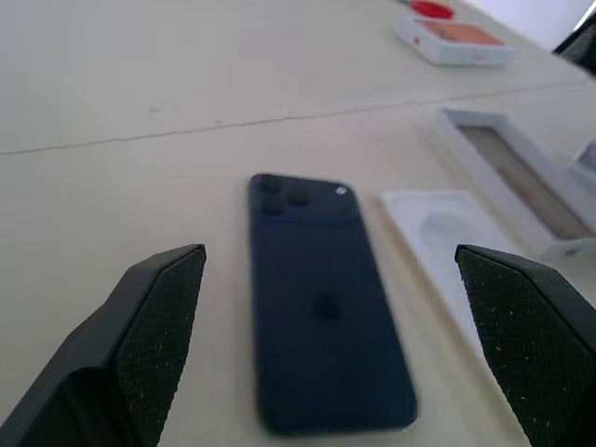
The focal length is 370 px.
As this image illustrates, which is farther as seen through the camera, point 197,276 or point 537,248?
point 537,248

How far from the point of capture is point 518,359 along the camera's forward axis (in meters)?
0.074

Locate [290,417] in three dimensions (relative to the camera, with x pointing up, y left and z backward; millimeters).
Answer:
(-78, 3, -148)

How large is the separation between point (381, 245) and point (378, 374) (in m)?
0.091

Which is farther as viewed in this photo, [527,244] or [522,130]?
[522,130]

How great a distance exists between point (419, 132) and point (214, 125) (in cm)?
20.0

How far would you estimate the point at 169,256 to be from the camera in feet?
0.283

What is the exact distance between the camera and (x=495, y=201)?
0.992 ft

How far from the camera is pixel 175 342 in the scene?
7.9 cm

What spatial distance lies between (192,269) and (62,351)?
0.126ft

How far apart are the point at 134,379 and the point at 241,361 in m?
0.109

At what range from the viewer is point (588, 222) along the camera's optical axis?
328 mm

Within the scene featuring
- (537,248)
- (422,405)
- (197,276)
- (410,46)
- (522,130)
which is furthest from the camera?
(410,46)

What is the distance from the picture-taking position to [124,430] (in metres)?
0.060

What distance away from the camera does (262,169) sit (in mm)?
263

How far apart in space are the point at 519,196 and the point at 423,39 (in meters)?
0.297

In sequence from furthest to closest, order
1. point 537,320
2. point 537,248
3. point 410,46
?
point 410,46, point 537,248, point 537,320

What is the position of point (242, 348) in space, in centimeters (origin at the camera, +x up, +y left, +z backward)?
(-5.7, 2.5, -16.9)

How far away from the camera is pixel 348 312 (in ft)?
0.627

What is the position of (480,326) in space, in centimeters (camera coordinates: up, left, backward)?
(-2.5, -4.5, -9.0)

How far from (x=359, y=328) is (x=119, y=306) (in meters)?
0.142

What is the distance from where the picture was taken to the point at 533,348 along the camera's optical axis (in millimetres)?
70
